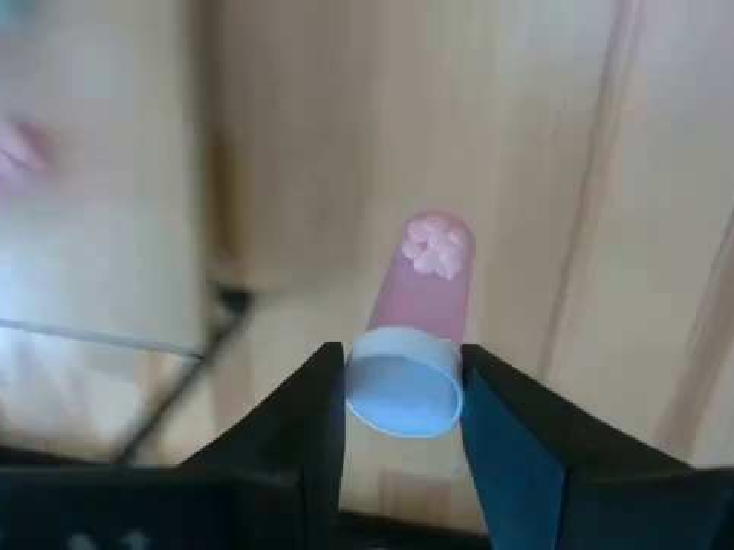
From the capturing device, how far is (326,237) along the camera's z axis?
211mm

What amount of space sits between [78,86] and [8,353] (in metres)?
0.185

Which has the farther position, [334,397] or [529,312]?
[529,312]

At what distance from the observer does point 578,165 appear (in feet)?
0.603

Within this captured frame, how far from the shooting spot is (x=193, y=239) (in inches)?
6.76

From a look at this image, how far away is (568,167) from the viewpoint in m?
0.185

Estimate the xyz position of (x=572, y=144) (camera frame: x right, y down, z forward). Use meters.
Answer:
(0.075, -0.048, 0.181)

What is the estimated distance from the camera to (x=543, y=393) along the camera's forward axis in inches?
3.15

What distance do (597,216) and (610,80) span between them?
0.048 meters

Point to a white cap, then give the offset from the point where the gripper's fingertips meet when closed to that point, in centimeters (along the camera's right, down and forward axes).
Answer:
(418, 344), offset (0.2, -0.6, -0.9)

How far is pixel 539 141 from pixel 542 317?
0.072 metres

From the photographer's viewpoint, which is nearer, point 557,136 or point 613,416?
point 557,136

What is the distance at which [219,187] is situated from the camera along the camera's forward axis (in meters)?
0.209

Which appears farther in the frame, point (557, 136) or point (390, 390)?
point (557, 136)

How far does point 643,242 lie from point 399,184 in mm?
96

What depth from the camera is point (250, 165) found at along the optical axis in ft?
0.669

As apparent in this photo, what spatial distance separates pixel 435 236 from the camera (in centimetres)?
13.8

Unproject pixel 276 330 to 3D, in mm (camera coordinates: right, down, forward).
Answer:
(-43, 26, 233)
